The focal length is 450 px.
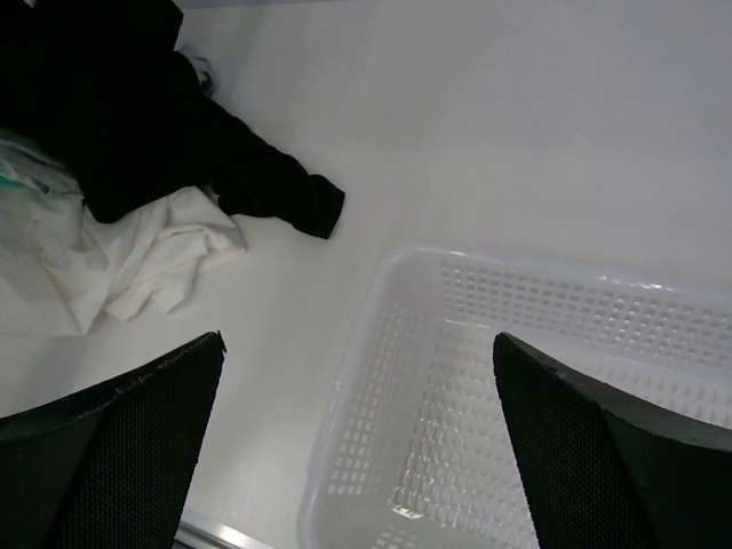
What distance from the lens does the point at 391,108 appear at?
1.874ft

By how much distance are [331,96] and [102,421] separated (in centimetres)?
59.3

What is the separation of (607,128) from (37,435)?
0.548m

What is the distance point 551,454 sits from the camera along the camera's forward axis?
0.104 m

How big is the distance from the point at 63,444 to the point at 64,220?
1.997ft

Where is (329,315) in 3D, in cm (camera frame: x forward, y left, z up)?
(49.5, 3.9, -4.1)

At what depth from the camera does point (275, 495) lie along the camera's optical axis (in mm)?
443

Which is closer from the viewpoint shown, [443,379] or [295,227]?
[443,379]

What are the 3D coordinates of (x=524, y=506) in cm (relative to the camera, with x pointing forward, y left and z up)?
(37.7, -13.5, -19.3)

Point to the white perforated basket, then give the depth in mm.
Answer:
[378,344], 376 mm

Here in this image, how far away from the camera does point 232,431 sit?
47.9cm

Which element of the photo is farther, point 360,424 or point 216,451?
point 216,451

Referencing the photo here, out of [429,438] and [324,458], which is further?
[429,438]

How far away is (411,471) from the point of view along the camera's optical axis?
0.409 m

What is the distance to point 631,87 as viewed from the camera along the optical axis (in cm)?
48.8

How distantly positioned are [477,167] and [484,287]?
7.13 inches

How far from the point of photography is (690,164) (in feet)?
1.449

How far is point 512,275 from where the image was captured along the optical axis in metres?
0.359
